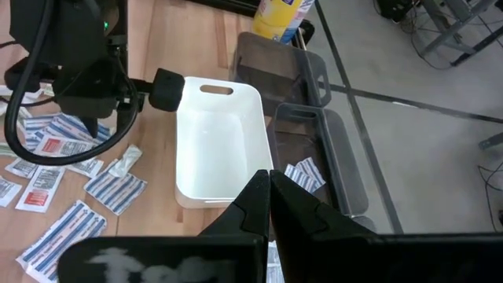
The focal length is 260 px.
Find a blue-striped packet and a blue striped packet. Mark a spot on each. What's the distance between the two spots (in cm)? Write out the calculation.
Blue-striped packet: pixel (115, 191), depth ~ 36.1 cm
Blue striped packet: pixel (306, 166), depth ~ 49.0 cm
Gap in the image plane ~ 30.1 cm
Depth gap = 49.0 - 36.1 = 12.9 cm
Distance = sqrt(gap in the image plane**2 + depth gap**2) = sqrt(30.1**2 + 12.9**2) = 32.7 cm
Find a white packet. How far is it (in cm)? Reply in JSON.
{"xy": [39, 192], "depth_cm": 32.7}
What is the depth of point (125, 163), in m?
0.382
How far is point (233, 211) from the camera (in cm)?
6.9
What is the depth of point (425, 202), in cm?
181.9
